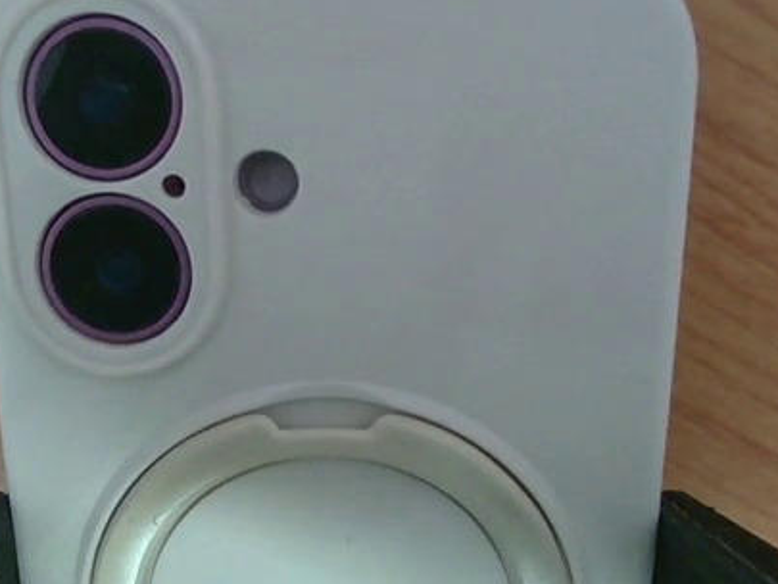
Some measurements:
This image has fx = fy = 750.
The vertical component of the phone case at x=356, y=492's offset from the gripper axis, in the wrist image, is 11 mm up.
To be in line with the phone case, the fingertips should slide 3 mm to the right.
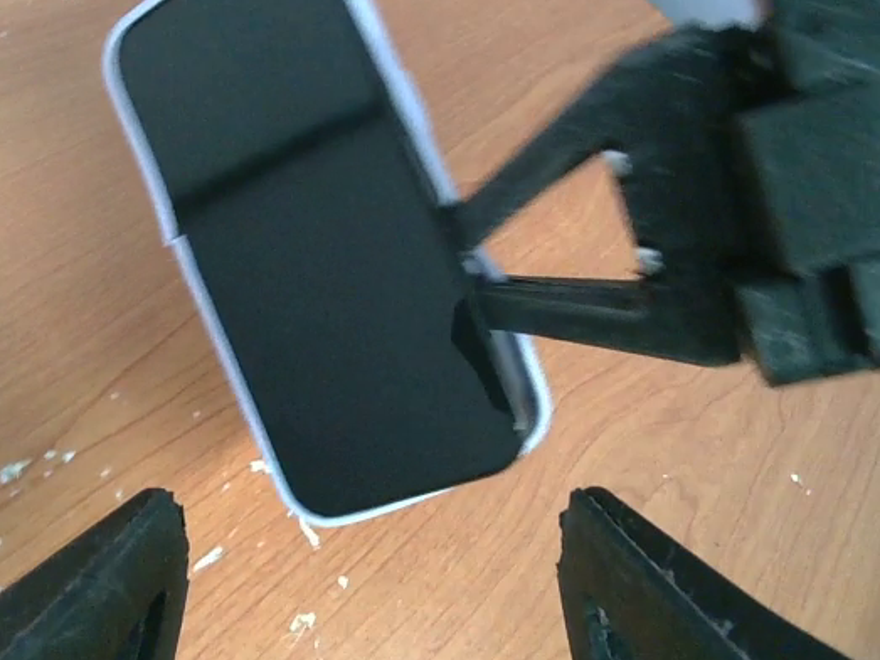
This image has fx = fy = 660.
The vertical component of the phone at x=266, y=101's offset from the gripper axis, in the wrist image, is 44 mm up.
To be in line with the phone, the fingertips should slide 28 mm to the left.
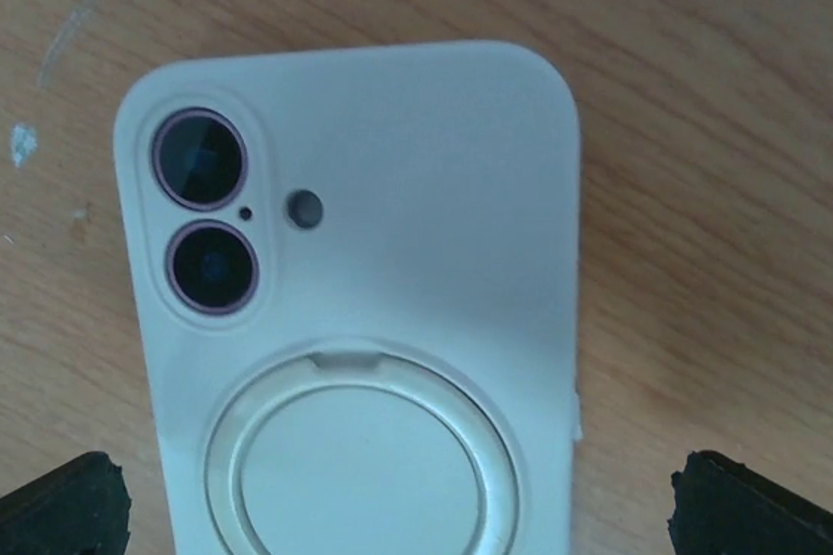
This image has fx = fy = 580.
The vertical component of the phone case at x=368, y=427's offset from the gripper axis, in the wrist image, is 3 mm up.
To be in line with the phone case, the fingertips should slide 6 mm to the left.
